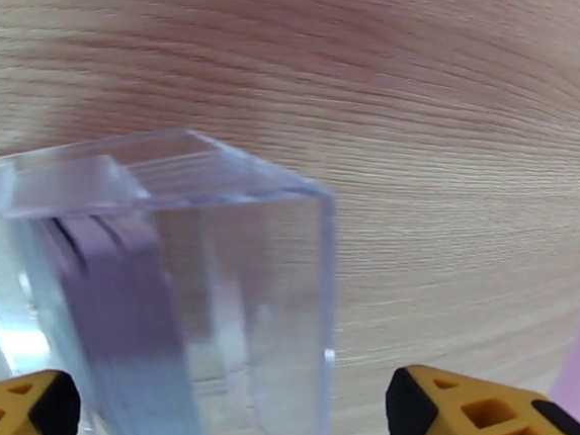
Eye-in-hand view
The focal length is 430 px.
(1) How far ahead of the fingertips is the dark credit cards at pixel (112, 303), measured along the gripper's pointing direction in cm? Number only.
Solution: 0.5
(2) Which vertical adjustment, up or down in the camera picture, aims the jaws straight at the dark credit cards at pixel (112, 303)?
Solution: up
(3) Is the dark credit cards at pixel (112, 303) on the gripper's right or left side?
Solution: left
